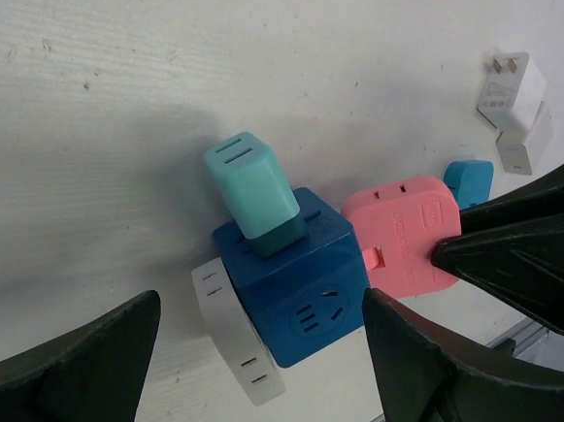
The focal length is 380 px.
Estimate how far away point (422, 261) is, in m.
0.191
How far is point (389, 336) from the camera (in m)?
0.113
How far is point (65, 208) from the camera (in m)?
0.159
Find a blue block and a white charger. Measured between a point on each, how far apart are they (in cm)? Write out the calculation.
Blue block: pixel (301, 295), depth ≈ 17.0 cm
White charger: pixel (513, 94), depth ≈ 32.8 cm
Offset across the image ≈ 24.4 cm
Depth offset = 32.8 − 17.0 = 15.8 cm
Straight-line distance = √(offset across the image² + depth offset²) = √(24.4² + 15.8²) = 29.1 cm
